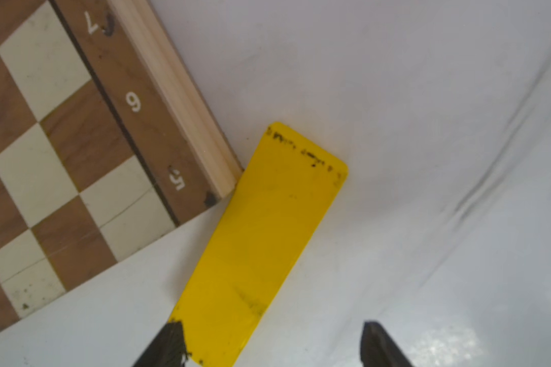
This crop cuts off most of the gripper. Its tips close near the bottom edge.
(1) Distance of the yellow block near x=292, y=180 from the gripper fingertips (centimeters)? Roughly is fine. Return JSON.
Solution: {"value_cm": 5}
